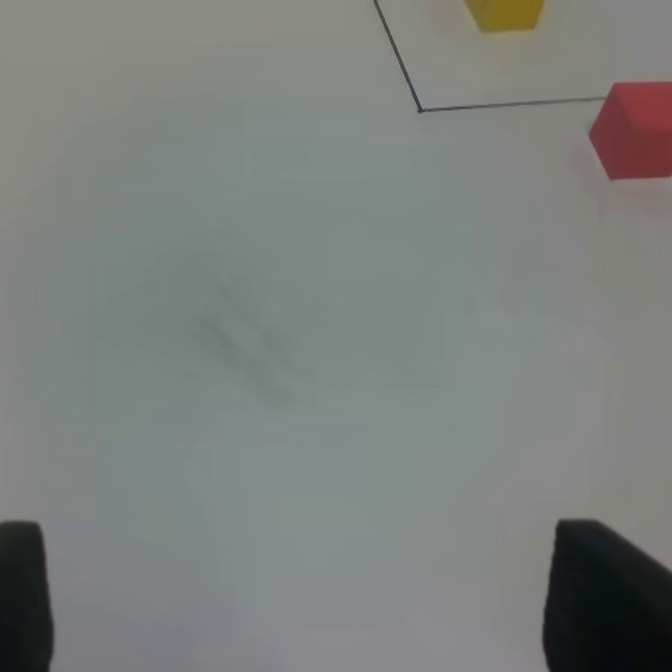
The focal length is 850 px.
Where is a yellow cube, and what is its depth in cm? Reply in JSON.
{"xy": [492, 21], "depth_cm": 51.2}
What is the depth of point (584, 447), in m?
0.367
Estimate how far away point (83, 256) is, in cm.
39.7
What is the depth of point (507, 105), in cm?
48.6
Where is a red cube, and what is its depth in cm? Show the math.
Pixel: (644, 129)
Edge pixels: (644, 83), (646, 177)
Apparent span = sqrt((646 - 644)^2 + (177 - 83)^2) = 94 px
Physical span: about 4.8 cm
Depth = focal length * physical span / apparent span = 850 * 4.8 / 94 = 43.4 cm
